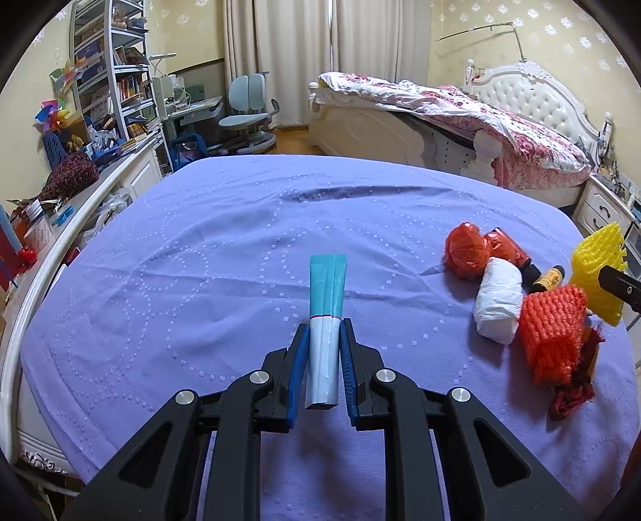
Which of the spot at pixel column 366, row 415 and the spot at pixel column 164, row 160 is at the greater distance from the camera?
the spot at pixel column 164, row 160

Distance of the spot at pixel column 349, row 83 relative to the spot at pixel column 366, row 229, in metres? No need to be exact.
1.6m

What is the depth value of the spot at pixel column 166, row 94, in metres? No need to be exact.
1.3m

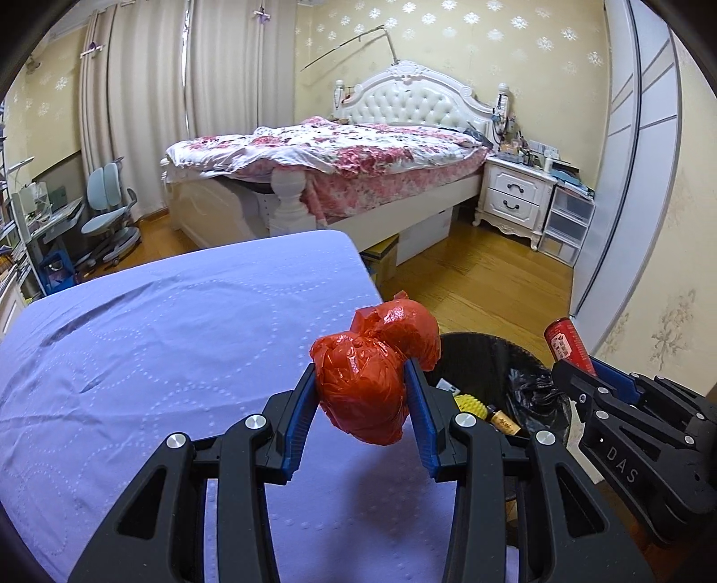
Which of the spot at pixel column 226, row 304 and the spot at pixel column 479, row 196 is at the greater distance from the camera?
the spot at pixel column 479, row 196

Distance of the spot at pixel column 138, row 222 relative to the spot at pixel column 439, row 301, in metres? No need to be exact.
2.8m

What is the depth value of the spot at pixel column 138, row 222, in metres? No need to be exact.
2.0m

